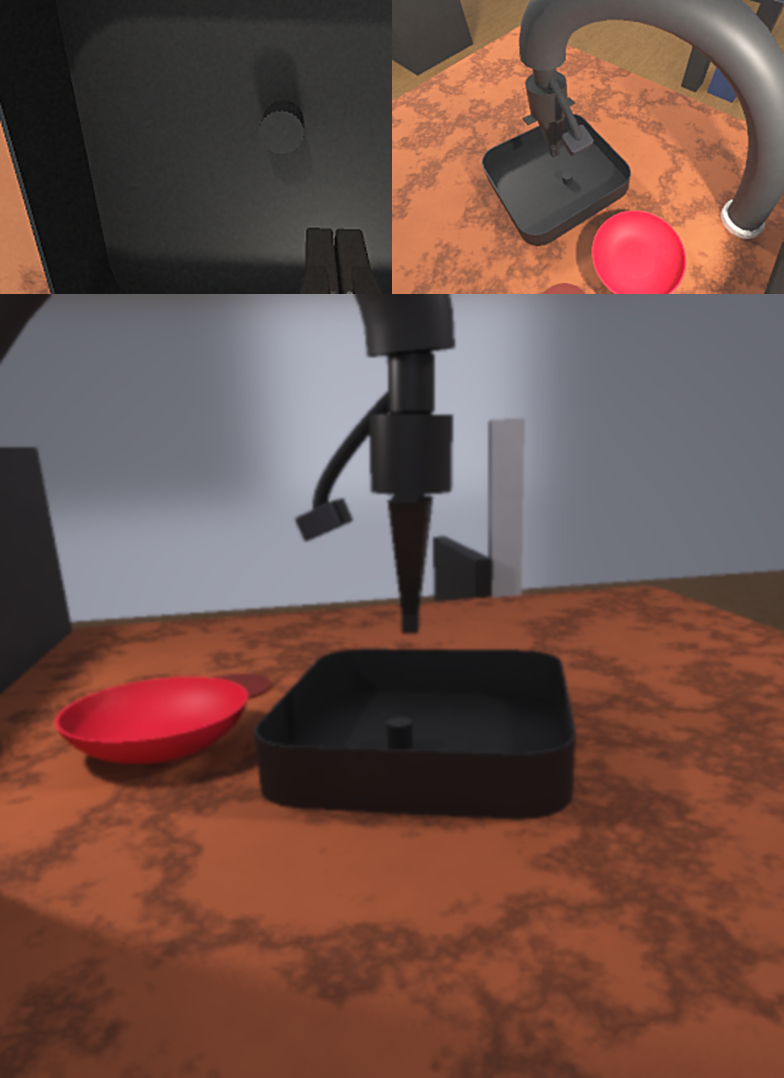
Prompt: What's the depth of point [97, 184] in this frame in centimetres? No need to be exact.
Response: Around 26 centimetres.

Prompt: How far is point [76, 252] from me, looking through this camera in centimetres? No need to be exact.
Response: It's about 24 centimetres away.

Prompt: Between point [76, 252] and point [162, 211], how far is it in centimetres? No need to be exact.
Response: My estimate is 5 centimetres.

Prompt: Range to point [162, 211] in centimetres? No need to be exact.
Response: 25 centimetres from the camera.

Prompt: Along the viewing direction, how far away is point [76, 145] in centimetres? No need to be exact.
Response: 24 centimetres or so.

Prompt: Please give distance of point [76, 145] from point [97, 184]. (Unit: centimetres) No need to be exact.
Response: Close to 3 centimetres.

Prompt: How far back from the lens is point [204, 39] in centimetres? No need to be exact.
Response: That's 20 centimetres.

Prompt: From point [204, 39], how far is point [76, 177] in centimetres? No need to be exact.
Response: The distance is about 11 centimetres.

